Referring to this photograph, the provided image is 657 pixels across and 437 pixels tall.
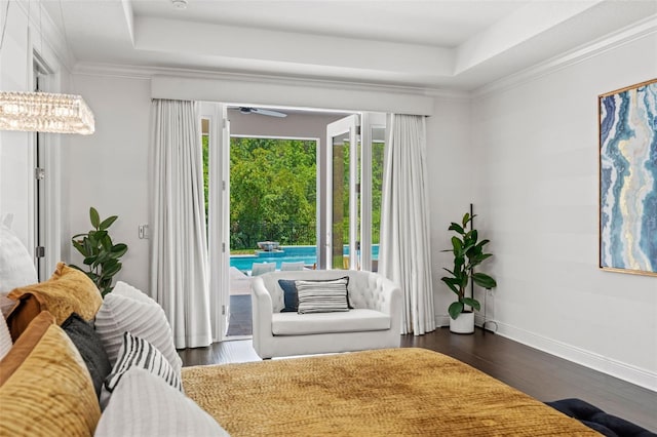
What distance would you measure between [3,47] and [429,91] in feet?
14.3

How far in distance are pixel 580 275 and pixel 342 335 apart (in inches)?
85.9

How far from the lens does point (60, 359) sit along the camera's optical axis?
1.10 meters

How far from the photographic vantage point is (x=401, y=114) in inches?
226

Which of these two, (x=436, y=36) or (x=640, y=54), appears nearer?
(x=640, y=54)

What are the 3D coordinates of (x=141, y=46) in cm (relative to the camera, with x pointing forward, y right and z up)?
(445, -164, 151)

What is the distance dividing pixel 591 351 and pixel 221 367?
3496mm

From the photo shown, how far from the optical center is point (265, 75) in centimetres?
527

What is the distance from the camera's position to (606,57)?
4227mm

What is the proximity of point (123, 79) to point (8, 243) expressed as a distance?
3.36 m

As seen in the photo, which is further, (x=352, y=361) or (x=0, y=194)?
(x=0, y=194)

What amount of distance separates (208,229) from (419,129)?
2633 mm

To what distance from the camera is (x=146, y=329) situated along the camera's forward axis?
6.20 ft

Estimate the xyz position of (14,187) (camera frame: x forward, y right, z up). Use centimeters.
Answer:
(306, -189, 19)

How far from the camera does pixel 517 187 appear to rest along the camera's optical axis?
17.5ft

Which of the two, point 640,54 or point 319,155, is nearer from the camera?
point 640,54

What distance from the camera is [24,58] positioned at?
10.5 feet

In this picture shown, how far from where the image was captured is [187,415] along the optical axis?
105cm

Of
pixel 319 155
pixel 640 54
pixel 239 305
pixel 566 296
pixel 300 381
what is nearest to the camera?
pixel 300 381

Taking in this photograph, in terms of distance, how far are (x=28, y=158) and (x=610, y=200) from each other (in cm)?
438

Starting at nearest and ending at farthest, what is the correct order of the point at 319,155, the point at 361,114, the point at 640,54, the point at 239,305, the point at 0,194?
the point at 0,194 < the point at 640,54 < the point at 361,114 < the point at 239,305 < the point at 319,155

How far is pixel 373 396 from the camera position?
6.16ft

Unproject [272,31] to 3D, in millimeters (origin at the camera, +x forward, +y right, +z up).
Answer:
(4797, -530, 1774)
